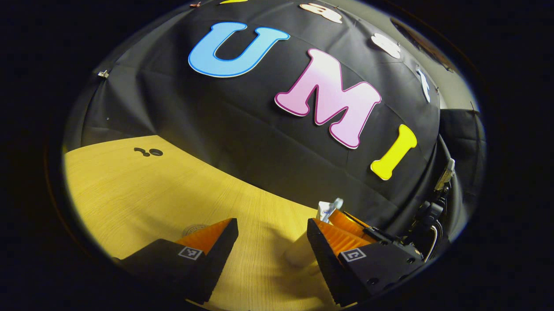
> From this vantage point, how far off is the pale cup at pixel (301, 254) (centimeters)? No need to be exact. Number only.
20
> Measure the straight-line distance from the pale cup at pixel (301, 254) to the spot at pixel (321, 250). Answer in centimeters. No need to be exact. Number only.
17
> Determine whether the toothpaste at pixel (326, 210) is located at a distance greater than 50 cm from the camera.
No.
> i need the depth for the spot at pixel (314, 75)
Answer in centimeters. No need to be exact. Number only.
39
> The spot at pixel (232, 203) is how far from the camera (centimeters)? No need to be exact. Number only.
37
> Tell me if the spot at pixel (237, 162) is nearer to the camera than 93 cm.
Yes.
